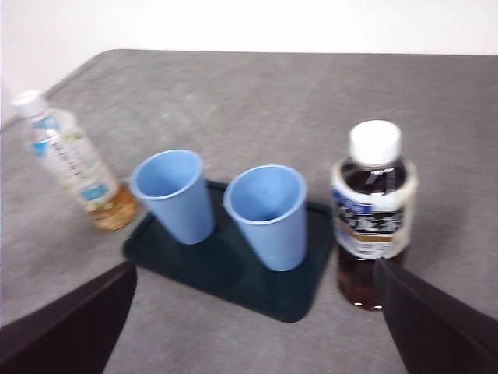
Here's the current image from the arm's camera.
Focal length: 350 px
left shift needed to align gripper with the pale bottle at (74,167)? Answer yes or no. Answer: Yes
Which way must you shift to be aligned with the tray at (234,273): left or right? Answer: With respect to the fingers, the tray at (234,273) is located on the left.
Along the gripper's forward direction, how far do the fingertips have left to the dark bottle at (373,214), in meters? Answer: In the pointing direction, the distance still to close between the jaws and the dark bottle at (373,214) is 0.129 m.
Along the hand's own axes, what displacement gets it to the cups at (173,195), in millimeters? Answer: The TCP reaches the cups at (173,195) after a tool-frame translation of 90 mm to the left, 76 mm down and 248 mm forward.
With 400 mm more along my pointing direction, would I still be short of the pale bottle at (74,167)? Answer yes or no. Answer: No
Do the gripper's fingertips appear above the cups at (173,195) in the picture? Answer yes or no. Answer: No.
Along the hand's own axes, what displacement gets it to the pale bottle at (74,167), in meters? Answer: In the end effector's own frame, reaching the pale bottle at (74,167) takes a move of 0.217 m to the left, 0.060 m down and 0.299 m forward.
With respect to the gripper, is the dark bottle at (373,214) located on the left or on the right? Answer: To center on the dark bottle at (373,214), the arm must translate right.
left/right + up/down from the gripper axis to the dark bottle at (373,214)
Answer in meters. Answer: Aligning the claw with the dark bottle at (373,214) in the gripper's own frame takes 0.087 m to the right and 0.041 m down.
